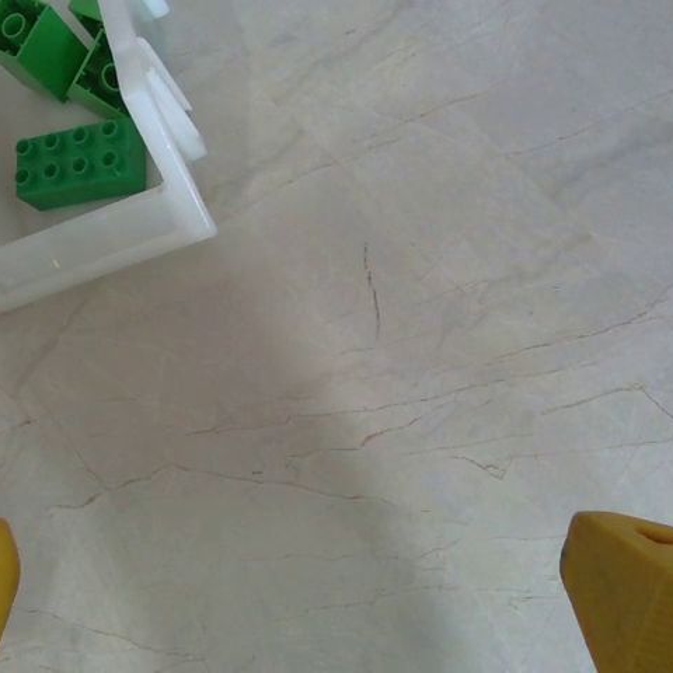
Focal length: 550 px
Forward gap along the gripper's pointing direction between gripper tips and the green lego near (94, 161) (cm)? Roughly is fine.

The green lego near (94, 161): 21 cm.

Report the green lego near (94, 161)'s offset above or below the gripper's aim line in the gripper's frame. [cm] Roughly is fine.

The gripper should go 3 cm up.

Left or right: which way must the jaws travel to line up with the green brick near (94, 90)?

Left, judging by the image.

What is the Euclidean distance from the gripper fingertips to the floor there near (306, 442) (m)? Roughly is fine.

Something like 0.15 m.

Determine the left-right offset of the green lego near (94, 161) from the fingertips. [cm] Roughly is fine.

Around 9 cm left.

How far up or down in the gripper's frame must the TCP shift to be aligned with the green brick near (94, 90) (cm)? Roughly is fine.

Go 6 cm up.

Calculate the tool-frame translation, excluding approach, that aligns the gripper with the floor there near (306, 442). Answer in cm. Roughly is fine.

It's 1 cm right and 8 cm down.

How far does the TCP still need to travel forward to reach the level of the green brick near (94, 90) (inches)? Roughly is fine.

Approx. 9 in.

